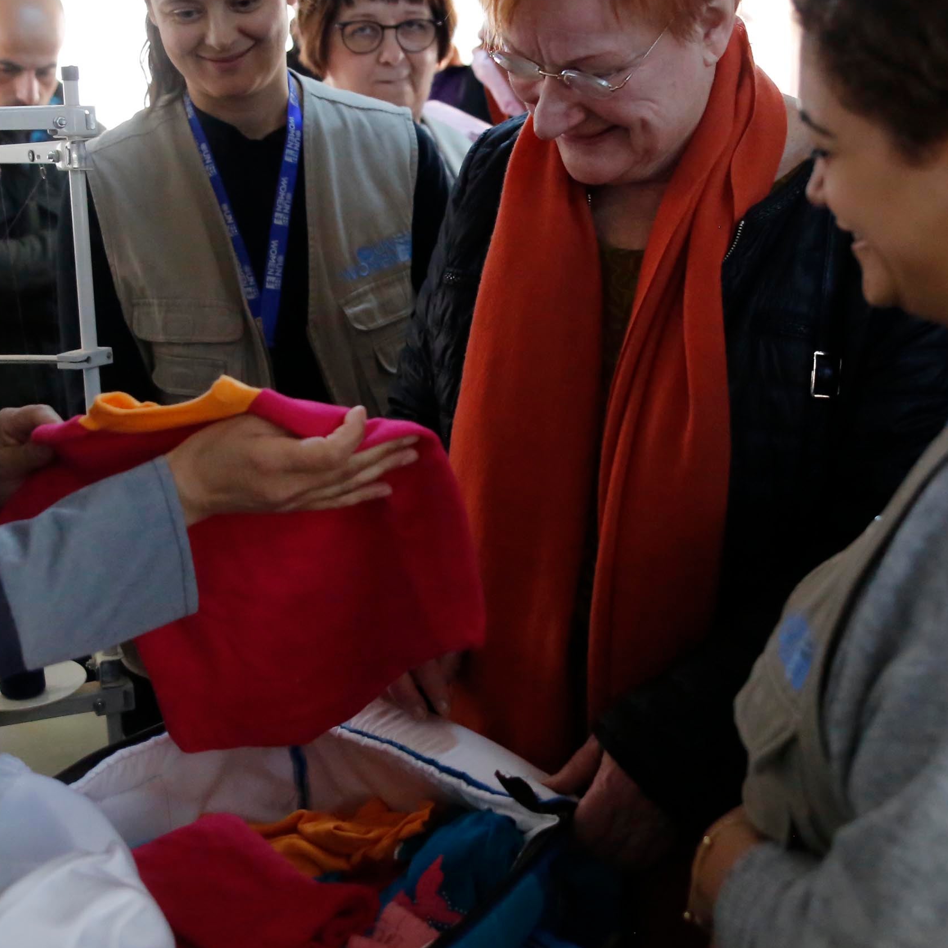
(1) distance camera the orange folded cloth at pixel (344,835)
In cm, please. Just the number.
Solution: 101.9
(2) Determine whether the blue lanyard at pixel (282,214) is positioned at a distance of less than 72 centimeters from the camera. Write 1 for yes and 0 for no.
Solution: 0
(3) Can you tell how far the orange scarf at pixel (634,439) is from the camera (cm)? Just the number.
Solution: 105.9
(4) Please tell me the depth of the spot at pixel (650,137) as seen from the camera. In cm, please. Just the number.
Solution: 106.9
